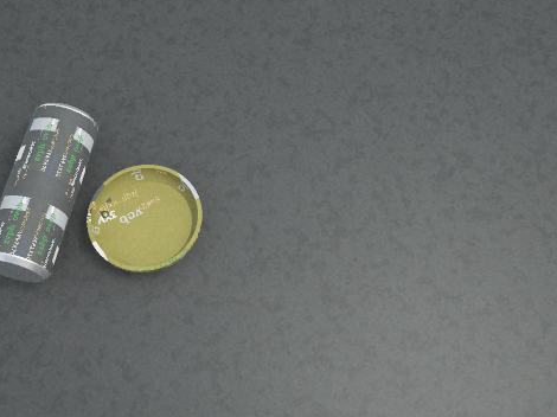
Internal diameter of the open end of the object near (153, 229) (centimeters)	8.3
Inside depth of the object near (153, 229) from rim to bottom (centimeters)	1.4
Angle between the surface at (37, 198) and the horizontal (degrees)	19
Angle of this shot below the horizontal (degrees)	67
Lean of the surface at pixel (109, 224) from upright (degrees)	90
